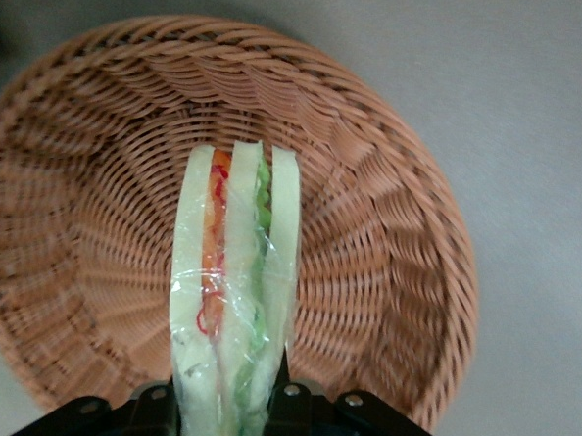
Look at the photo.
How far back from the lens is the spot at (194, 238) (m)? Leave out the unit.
0.134
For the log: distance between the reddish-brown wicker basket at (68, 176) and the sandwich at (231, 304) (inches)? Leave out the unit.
6.3
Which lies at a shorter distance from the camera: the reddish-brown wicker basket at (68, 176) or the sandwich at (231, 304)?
sandwich
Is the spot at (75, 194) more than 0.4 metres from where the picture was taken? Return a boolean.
false
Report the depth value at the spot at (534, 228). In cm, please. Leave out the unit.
21.3
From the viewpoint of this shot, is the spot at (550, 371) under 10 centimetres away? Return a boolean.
false
